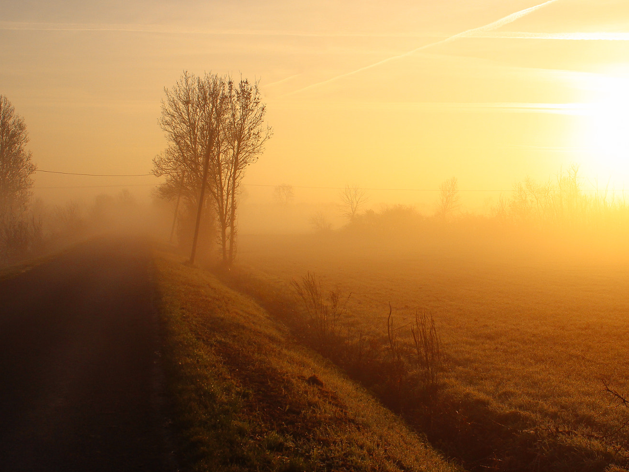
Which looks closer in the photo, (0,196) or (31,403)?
(31,403)

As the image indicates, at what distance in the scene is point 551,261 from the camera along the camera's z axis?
155 ft

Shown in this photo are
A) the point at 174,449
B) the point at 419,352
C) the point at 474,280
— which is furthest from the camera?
the point at 474,280

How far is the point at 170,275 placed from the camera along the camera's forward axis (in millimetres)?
26032

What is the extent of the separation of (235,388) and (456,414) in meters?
4.93

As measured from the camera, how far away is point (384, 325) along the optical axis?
19.5m

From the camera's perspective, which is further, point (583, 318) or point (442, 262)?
point (442, 262)

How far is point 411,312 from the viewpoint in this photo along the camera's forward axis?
2311 centimetres

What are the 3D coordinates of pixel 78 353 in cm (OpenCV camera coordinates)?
(-491, 248, 1126)

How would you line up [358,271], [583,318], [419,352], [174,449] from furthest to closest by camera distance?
[358,271], [583,318], [419,352], [174,449]

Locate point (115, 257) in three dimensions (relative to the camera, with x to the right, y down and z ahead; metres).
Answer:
(-13.22, 1.48, 35.54)

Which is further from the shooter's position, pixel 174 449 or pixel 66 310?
pixel 66 310

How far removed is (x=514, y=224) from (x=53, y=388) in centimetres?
7638

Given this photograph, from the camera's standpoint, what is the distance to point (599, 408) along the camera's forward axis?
386 inches

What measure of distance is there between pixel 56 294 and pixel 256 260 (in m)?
35.0

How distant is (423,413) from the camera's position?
11314 mm

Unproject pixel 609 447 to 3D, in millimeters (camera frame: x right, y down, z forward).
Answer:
(5119, 3686, 8078)

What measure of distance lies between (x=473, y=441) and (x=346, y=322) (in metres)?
10.3

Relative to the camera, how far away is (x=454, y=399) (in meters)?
11.3

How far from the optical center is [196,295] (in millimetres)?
20358

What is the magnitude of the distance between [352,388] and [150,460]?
648cm

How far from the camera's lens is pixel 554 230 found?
70148 millimetres

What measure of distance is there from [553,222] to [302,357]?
228 ft
